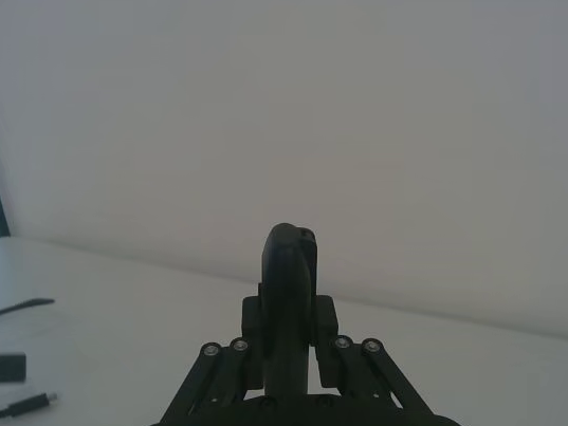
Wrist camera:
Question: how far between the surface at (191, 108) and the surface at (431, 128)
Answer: 10.0 inches

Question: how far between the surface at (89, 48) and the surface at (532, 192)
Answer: 19.8 inches

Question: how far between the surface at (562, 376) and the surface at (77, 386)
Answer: 14.6 inches

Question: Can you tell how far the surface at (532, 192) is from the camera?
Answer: 14.3 inches

